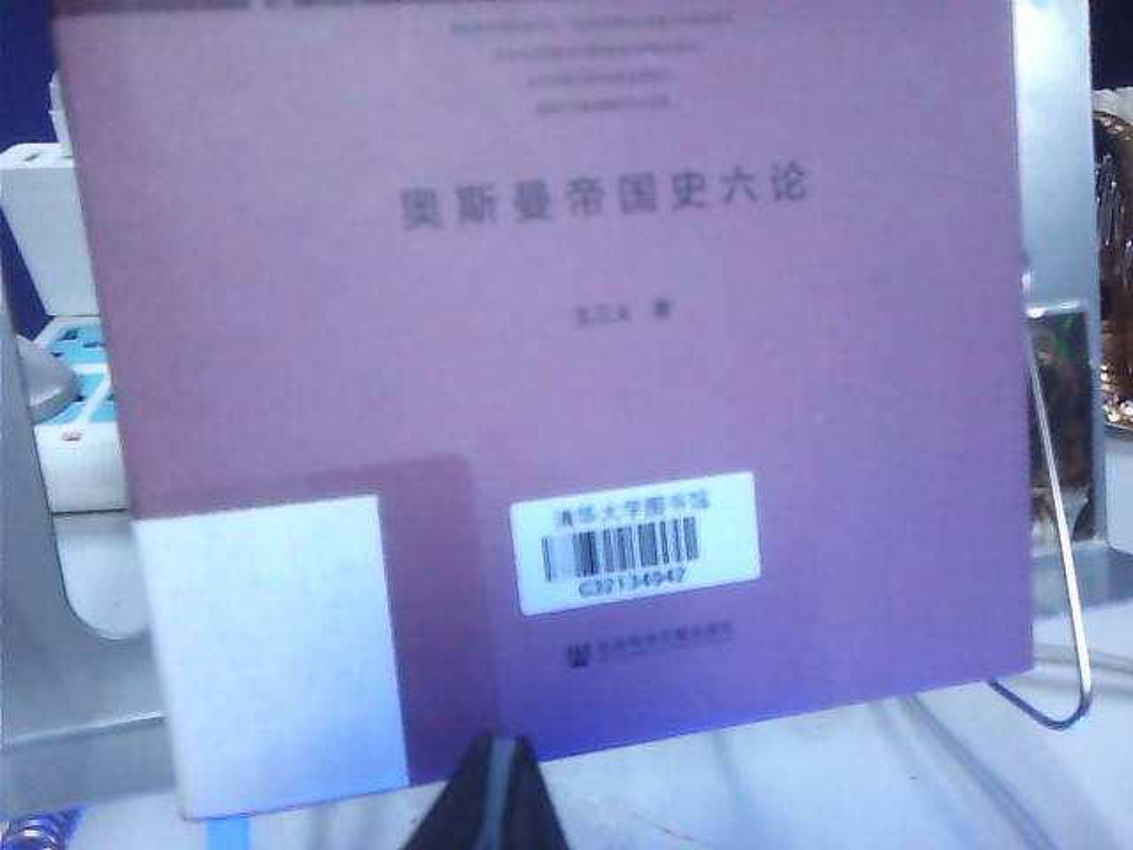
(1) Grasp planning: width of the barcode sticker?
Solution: 0.7 inches
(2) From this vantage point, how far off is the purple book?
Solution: 4.8 inches
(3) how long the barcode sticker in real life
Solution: 1.5 inches
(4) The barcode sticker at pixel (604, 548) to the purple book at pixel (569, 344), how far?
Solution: 1.3 inches
